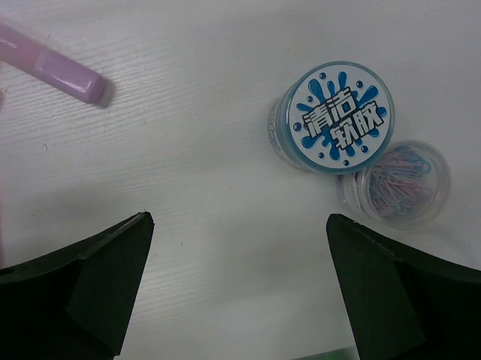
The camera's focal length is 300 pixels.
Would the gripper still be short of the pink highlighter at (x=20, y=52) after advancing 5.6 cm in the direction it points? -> Yes.
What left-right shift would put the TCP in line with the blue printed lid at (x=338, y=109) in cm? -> 5.6 cm right.
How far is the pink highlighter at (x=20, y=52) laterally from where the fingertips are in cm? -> 15.6 cm left.
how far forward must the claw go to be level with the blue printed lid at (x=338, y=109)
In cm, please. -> 5.7 cm.
